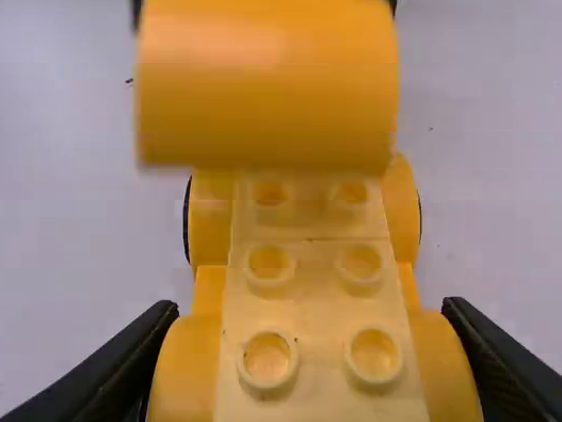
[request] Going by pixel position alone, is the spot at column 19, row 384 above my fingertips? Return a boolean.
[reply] False
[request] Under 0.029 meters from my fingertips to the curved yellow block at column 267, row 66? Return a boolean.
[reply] False
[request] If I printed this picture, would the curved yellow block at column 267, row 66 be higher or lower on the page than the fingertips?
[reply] Higher
